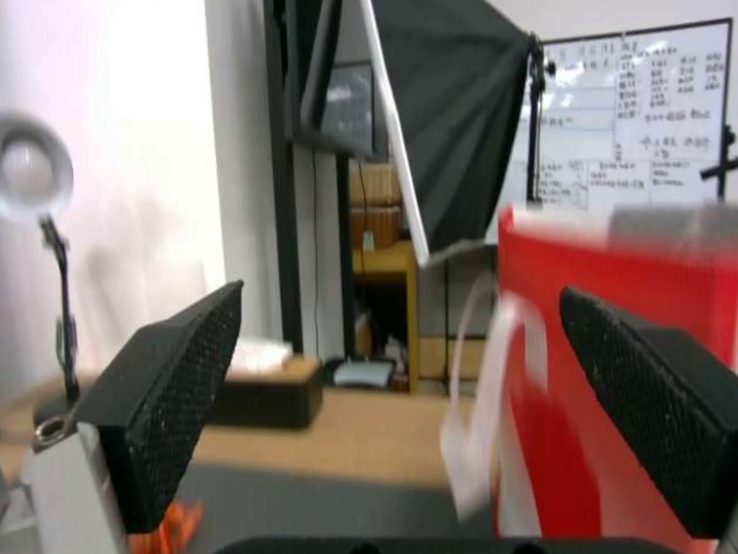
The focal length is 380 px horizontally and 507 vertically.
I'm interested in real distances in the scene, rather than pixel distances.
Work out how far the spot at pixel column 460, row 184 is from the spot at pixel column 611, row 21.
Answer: Approximately 1.805 meters.
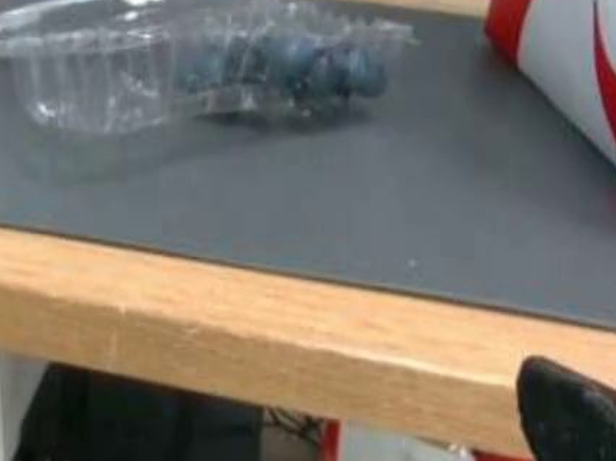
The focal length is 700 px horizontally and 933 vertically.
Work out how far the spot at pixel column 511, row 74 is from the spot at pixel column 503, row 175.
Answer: Approximately 0.161 meters.
